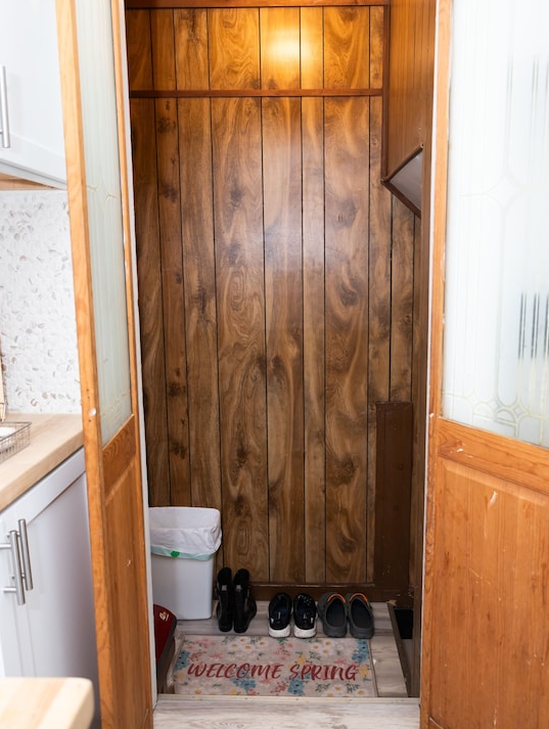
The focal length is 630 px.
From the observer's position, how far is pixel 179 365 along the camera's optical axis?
114 inches

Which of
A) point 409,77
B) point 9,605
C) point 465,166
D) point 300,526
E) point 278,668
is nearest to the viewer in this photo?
point 9,605

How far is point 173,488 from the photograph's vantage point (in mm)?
2979

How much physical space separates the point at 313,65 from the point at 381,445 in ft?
5.49

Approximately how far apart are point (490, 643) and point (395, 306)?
1615 millimetres

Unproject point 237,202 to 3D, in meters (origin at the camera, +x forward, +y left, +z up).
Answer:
(2.77, 0.16, 0.71)

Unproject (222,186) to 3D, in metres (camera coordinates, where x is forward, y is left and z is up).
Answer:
(2.77, 0.23, 0.78)

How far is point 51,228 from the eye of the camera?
165 centimetres

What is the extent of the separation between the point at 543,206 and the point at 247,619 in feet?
7.13

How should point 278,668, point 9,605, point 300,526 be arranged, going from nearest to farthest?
point 9,605 < point 278,668 < point 300,526

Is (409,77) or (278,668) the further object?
(278,668)

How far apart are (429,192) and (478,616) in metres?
1.07

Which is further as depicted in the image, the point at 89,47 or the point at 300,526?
the point at 300,526

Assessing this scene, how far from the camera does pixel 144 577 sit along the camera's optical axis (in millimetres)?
1696

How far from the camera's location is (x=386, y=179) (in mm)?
2587

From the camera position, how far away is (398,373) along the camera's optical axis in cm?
285

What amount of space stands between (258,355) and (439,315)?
1425mm

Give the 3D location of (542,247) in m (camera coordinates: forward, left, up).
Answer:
(1.32, -0.56, 0.25)

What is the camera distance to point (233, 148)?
2.74 metres

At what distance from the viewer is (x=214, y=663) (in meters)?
2.55

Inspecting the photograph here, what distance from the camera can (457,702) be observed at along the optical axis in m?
1.57

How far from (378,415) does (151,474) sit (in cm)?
109

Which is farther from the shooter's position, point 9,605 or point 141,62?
point 141,62
